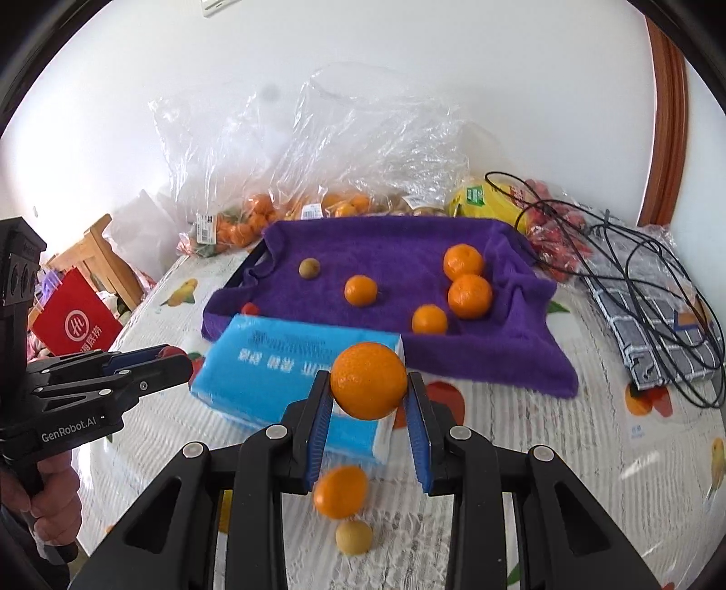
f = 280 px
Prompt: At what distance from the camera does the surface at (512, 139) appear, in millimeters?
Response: The depth is 352 mm.

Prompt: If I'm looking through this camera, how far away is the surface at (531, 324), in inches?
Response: Approximately 8.4 in.

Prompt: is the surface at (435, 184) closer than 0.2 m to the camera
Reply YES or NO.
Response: NO

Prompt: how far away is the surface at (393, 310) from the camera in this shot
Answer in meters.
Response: 0.288 m from the camera.

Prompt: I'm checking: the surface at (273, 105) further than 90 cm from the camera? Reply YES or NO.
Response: NO

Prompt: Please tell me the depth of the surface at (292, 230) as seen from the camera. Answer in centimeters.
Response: 40.5 cm, roughly.

